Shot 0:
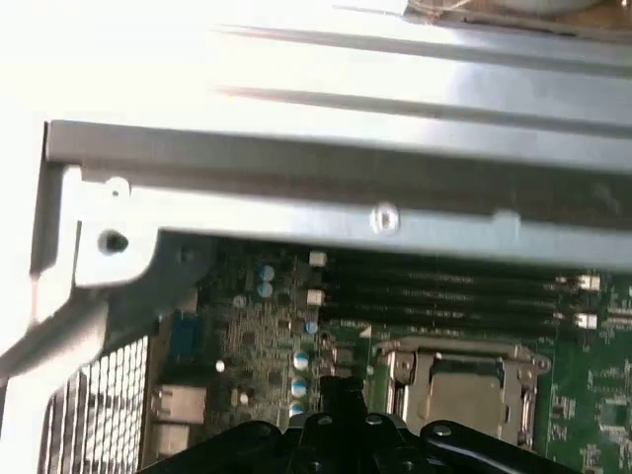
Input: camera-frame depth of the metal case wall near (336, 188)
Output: About 2.8 in
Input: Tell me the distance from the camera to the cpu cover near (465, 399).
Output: About 8.4 in
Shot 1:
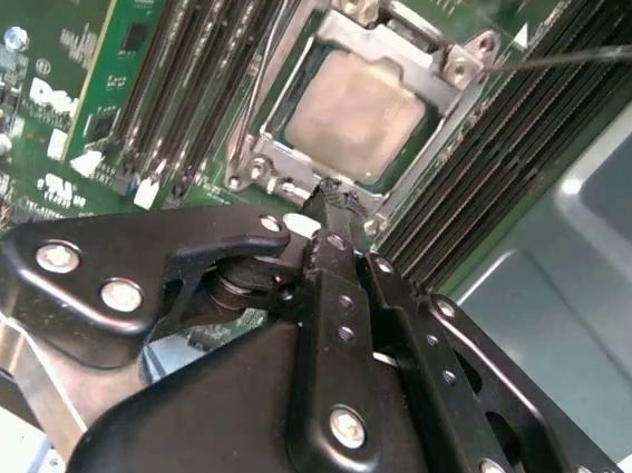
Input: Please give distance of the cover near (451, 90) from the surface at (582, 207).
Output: About 2.8 in
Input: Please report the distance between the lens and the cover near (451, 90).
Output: About 6.5 in
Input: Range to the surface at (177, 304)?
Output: About 3.7 in
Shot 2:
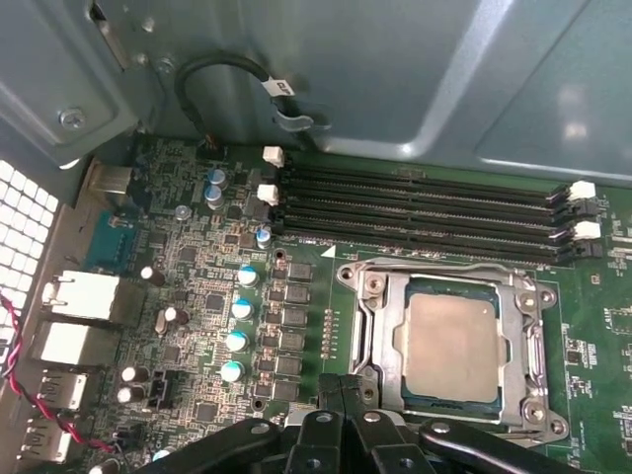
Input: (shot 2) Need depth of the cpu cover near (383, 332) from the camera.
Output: About 6.6 in
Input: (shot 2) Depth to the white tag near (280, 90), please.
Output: About 6.5 in
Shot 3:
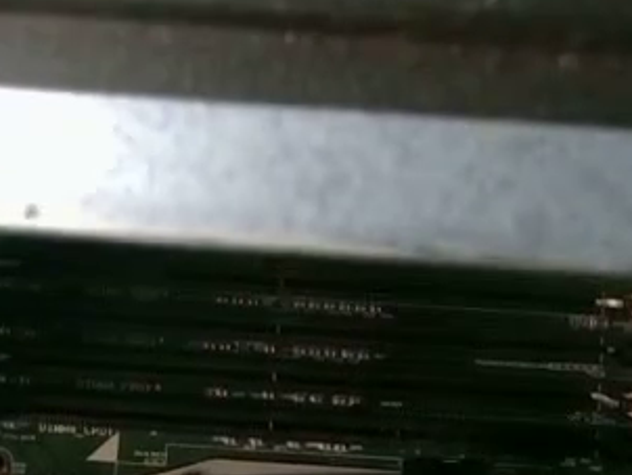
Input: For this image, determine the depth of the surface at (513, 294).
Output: About 7.1 in
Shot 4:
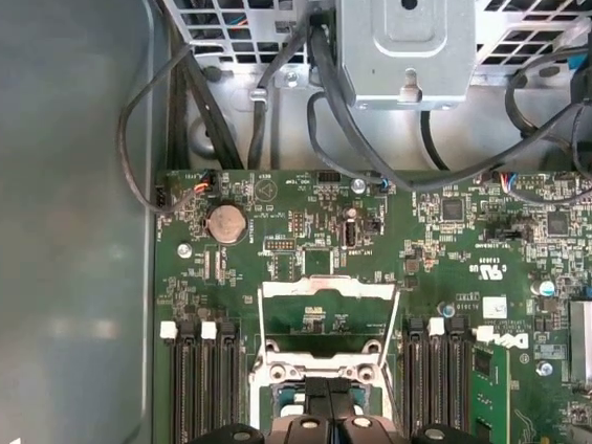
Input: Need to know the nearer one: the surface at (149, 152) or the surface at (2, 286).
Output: The surface at (2, 286)
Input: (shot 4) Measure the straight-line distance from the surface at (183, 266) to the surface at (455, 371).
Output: About 6.1 in
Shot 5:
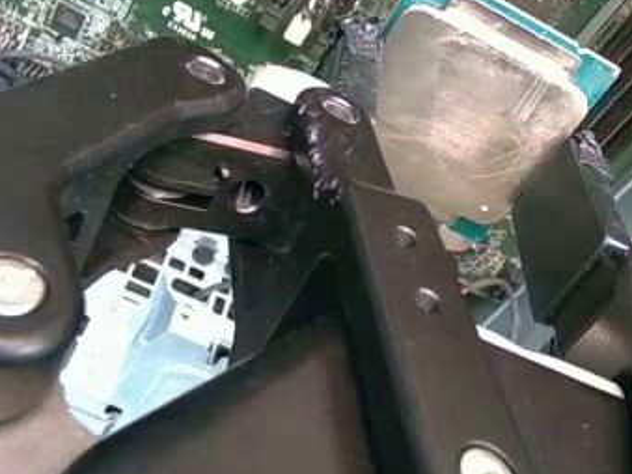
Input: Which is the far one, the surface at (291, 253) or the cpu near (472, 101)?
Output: The cpu near (472, 101)
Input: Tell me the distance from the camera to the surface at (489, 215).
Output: About 6.2 in
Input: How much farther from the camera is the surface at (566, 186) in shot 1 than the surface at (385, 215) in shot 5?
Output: 3.9 in
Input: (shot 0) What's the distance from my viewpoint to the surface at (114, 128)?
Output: About 2.8 in
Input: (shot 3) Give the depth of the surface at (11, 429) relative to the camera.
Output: About 7.5 in
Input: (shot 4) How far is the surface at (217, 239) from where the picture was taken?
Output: About 8.7 in
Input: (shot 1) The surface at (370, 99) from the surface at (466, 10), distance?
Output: About 1.7 in
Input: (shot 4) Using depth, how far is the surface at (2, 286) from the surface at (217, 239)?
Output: About 4.5 in
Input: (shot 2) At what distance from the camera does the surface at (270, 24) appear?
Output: About 5.4 in
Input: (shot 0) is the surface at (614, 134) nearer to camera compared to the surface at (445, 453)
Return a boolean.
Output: False
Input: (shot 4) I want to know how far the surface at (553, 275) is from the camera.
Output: About 8.7 in
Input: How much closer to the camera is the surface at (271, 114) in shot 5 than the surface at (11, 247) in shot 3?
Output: 2.9 in
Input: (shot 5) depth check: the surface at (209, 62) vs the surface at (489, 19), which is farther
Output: The surface at (489, 19)
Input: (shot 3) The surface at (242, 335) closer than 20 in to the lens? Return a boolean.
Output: True
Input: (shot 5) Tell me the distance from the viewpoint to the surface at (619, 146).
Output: About 11.3 in
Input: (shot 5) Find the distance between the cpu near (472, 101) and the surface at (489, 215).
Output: About 1.1 in
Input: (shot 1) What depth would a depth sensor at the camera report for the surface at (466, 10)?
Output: About 6.1 in
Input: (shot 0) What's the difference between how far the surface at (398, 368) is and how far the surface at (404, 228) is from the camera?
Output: About 5.6 in
